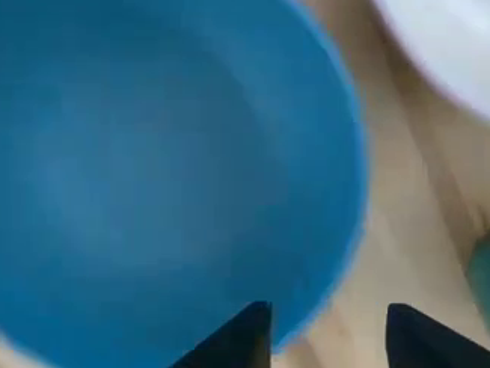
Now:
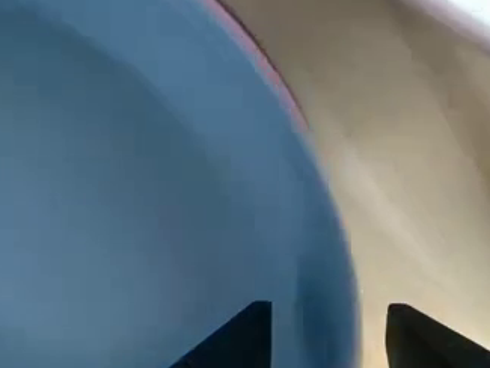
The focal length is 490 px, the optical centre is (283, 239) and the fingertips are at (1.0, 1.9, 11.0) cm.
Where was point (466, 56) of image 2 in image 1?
[438, 129]
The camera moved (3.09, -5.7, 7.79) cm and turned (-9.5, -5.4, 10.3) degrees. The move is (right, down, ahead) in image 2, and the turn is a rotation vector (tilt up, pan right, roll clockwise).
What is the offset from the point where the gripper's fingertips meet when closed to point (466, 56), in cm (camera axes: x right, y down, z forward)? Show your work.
In image 1: (438, 129)
Lens distortion: small
Corrected for the turn = (438, 129) rotated by (9.5, 5.4, -10.3) degrees = (469, 1)
Parallax in y = 1 − 56 = -55 px
Pixels from centre = 1 − 239 = -238 px
Depth = (focal length × move down − pixels from centre × move ahead) ÷ parallax = (490 × (-5.7) − (-238) × 7.79) ÷ (-55) = (-2793 − (-1854.02)) ÷ (-55) = -938.98 ÷ (-55) = 17.1 cm
Right of the camera ≈ 6.5 cm
Down from the camera ≈ -6.5 cm
Offset = (right, down, depth) − fingertips = (6.5, -6.5, 17.1) − (1.0, 1.9, 11.0) = (5.5, -8.4, 6.1) cm
Between the fingers? no
